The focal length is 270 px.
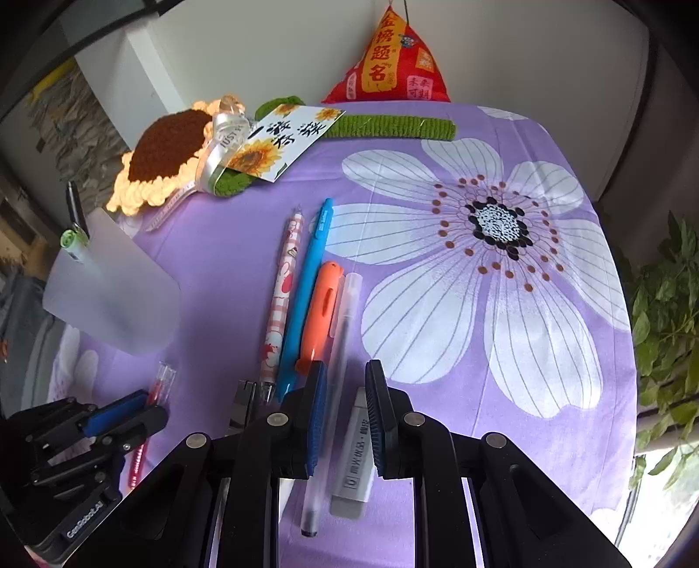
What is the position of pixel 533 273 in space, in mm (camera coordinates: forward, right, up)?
(143, 120, 16)

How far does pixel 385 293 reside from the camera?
0.511 feet

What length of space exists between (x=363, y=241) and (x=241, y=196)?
0.431 feet

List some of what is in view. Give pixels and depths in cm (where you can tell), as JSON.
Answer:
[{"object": "blue pen", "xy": [308, 284], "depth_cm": 15.9}, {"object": "patterned pen", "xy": [284, 288], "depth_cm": 15.9}, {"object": "red pouch", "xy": [388, 60]}, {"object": "orange highlighter", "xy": [321, 313], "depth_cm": 14.5}, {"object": "crochet sunflower", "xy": [161, 161], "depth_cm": 21.6}, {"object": "white marker", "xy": [356, 450], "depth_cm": 10.8}]

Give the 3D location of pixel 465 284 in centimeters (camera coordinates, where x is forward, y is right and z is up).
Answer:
(14.9, 7.0, 0.9)

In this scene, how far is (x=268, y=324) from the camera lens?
14.9 cm

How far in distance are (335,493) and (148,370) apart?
0.526 ft

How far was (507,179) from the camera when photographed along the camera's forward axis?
0.18 meters

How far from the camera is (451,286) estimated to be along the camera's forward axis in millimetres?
150

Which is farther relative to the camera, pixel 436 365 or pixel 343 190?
pixel 343 190

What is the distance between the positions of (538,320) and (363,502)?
13.6cm

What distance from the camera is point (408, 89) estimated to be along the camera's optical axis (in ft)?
0.91

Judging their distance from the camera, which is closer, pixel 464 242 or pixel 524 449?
pixel 524 449

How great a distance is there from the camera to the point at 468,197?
6.99 inches

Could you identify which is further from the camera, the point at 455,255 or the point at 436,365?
the point at 455,255

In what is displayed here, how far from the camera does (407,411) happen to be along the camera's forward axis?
8.7 cm

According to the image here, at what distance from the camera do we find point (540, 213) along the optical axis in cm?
16.2

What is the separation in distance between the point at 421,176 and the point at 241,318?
0.565 feet
